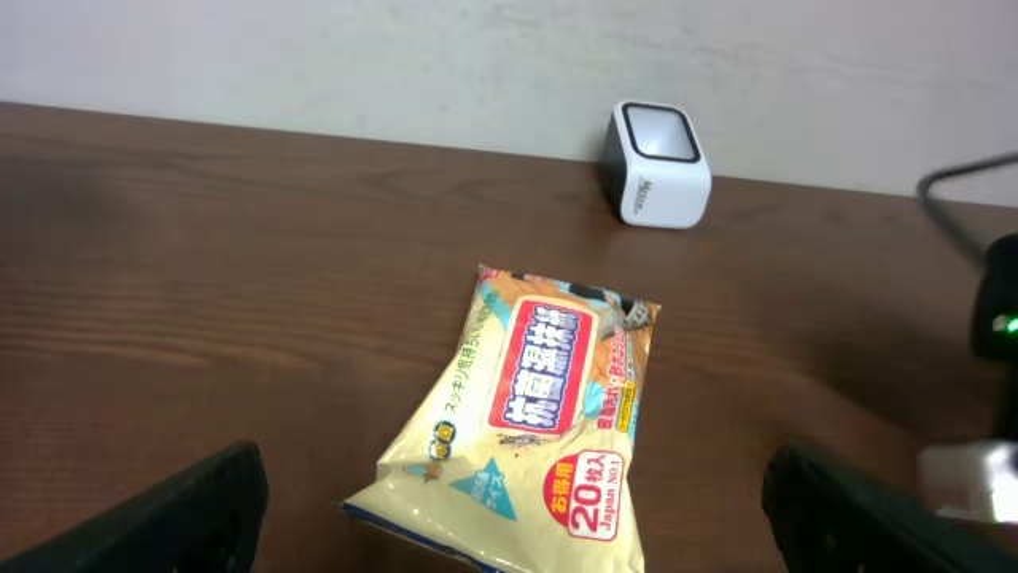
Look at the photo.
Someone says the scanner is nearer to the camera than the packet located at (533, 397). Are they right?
no
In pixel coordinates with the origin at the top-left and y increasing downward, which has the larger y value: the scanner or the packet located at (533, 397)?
the packet
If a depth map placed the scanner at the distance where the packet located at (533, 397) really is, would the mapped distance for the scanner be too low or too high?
too low
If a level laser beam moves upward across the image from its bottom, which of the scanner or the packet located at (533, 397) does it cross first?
the packet
